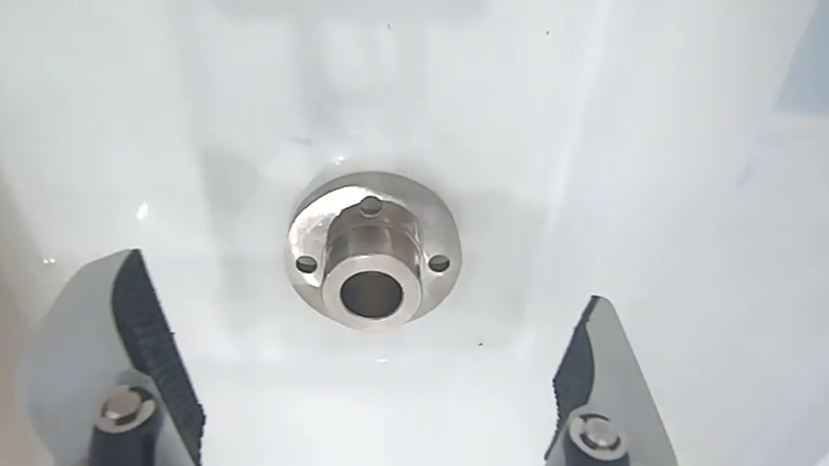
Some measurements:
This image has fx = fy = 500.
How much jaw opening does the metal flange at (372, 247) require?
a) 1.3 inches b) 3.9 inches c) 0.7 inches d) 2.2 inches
d)
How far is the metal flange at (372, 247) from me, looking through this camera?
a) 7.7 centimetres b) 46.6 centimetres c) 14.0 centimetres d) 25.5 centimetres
c)
